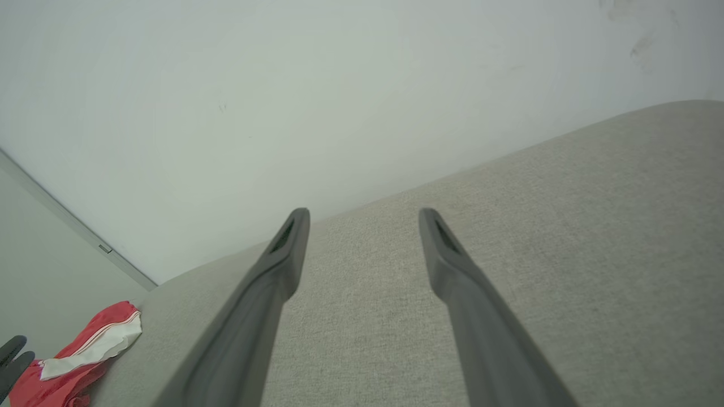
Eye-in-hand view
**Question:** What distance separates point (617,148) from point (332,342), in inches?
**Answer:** 14.7 inches.

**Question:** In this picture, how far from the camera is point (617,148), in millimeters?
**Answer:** 301 millimeters.

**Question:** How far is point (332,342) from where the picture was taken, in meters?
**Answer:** 0.258 meters.

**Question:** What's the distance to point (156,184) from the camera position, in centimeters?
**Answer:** 71.2 centimeters.

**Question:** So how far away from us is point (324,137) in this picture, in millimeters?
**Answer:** 590 millimeters.

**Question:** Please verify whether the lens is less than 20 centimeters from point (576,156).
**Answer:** No.

